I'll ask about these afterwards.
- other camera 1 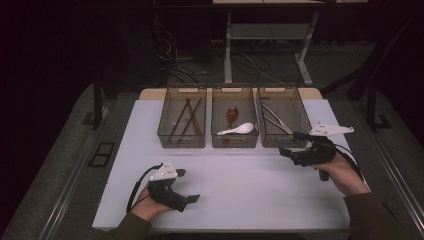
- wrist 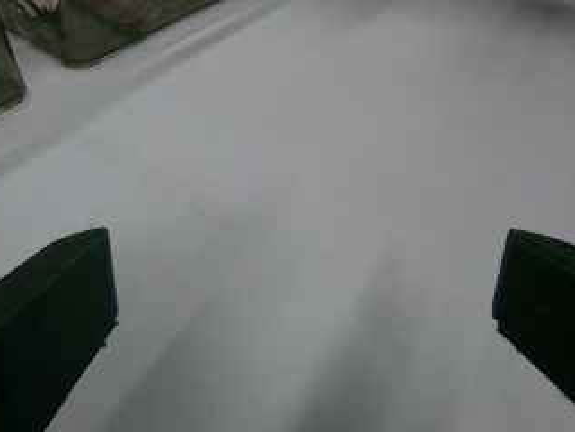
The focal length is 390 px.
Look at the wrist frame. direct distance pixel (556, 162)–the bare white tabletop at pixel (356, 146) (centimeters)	11
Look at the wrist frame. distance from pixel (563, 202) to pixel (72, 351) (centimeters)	21
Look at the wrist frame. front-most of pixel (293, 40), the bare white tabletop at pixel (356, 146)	bare white tabletop at pixel (356, 146)
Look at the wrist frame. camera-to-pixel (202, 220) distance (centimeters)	15
